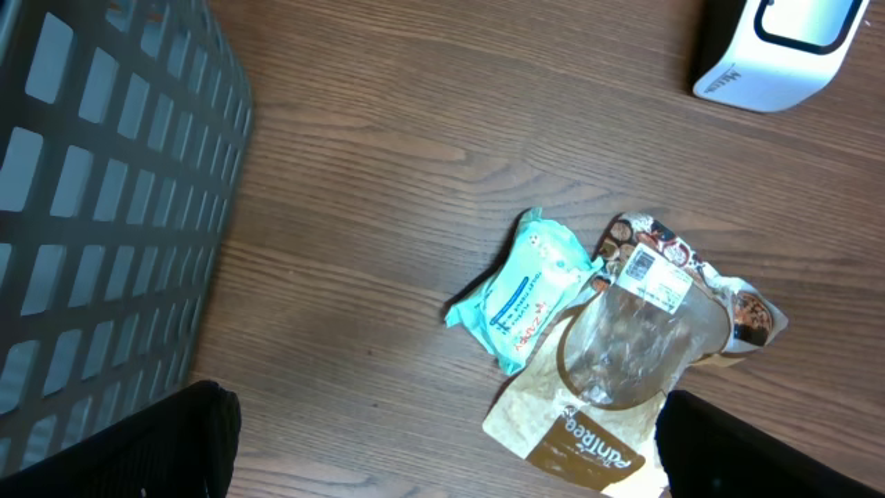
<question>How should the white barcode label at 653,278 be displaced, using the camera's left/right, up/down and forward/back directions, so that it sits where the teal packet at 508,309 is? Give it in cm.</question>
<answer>12.0 cm left, then 2.3 cm down, then 1.0 cm back</answer>
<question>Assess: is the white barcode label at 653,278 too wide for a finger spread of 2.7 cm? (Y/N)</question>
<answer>Y</answer>
